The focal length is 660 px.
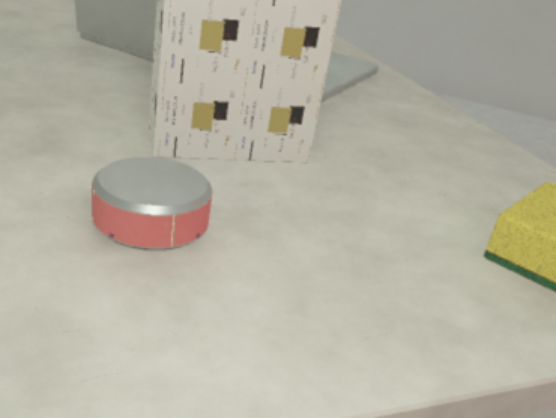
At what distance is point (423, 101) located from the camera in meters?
0.85

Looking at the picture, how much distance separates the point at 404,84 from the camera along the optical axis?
906 millimetres

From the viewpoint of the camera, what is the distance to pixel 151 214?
431mm

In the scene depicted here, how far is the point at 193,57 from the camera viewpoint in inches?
21.56

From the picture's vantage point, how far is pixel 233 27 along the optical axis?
54.4 centimetres

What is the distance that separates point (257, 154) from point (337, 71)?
0.31 meters

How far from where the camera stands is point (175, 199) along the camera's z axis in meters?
0.45

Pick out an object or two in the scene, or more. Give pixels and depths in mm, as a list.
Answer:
- box (245,18): 543 mm
- sponge (555,236): 479 mm
- can (151,203): 435 mm

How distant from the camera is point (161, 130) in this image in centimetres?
57.1

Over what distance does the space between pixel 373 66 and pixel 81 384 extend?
69.0cm

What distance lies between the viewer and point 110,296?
0.40 meters

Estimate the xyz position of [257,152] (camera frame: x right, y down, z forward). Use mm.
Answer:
(-19, -51, 605)

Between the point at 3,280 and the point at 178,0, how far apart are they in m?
0.26

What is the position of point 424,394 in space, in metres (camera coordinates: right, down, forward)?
(0.081, 0.103, 0.367)
